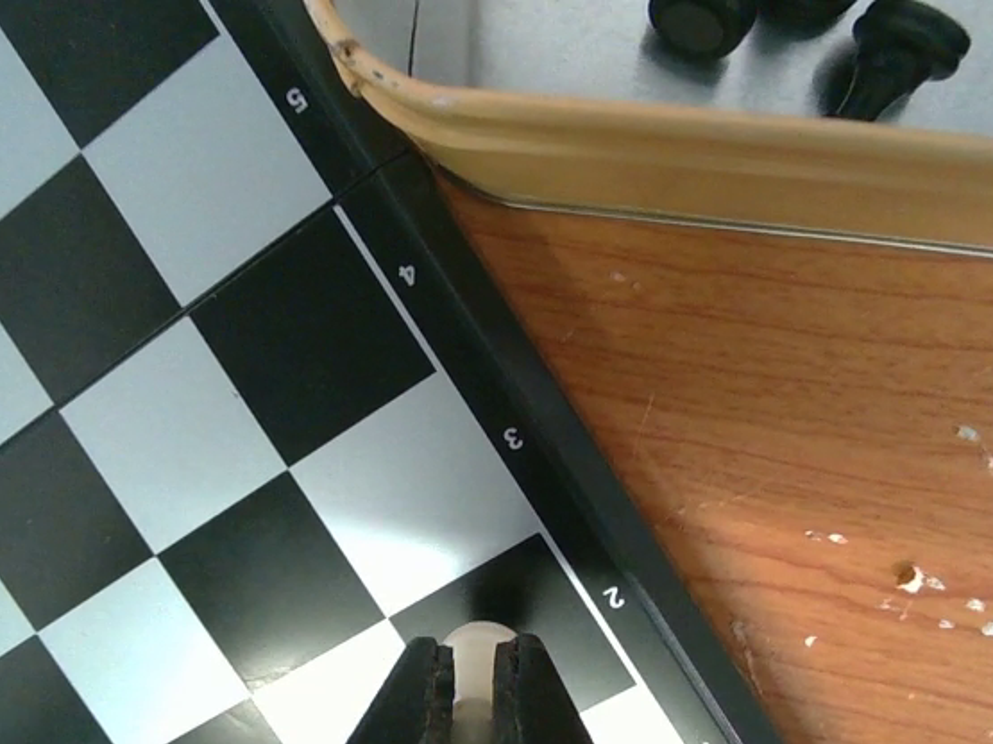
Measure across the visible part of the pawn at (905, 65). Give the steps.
True size ≈ 1.3 cm
Opposite edges: (858, 54), (948, 76)
Size in the image = sqrt((948 - 858)^2 + (76 - 54)^2) = 93 px
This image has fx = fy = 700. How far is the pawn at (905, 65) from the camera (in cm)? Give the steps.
Distance from the camera = focal length * true size / size in the image = 700 * 1.3 / 93 = 9.8 cm
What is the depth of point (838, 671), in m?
0.13
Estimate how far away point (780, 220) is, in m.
0.11
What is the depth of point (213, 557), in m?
0.13
